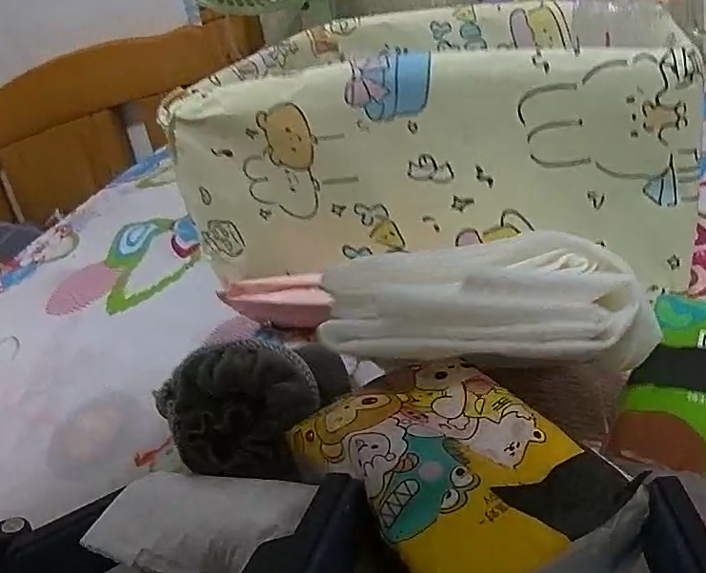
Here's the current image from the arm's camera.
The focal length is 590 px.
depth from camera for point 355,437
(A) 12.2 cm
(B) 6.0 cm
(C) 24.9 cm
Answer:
(A) 12.2 cm
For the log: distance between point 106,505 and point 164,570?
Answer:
2.7 cm
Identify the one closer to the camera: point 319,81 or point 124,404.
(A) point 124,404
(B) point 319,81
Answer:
(B) point 319,81
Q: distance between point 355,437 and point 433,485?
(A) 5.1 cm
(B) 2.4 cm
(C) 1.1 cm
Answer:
(B) 2.4 cm
